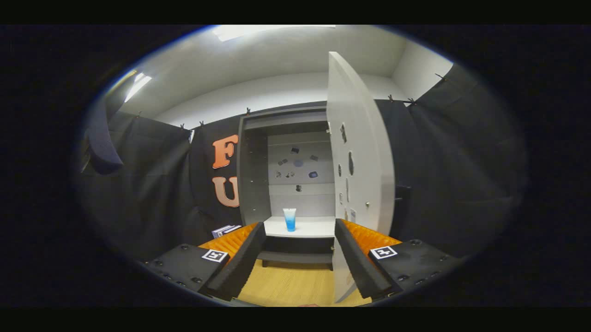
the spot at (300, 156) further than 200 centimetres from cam no
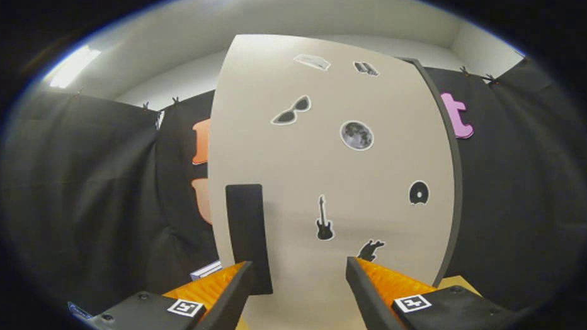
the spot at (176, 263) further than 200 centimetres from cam no
